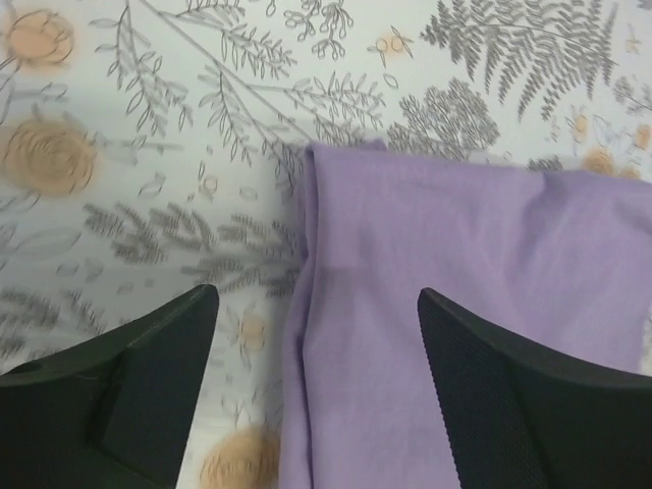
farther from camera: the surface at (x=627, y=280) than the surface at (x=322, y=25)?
yep
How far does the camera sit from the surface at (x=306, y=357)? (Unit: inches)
7.0 in
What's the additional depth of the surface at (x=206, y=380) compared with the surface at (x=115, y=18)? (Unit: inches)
1.5 in
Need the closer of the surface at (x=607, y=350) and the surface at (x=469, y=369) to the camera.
the surface at (x=469, y=369)
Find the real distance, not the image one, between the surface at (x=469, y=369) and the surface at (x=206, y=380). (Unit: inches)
4.8 in
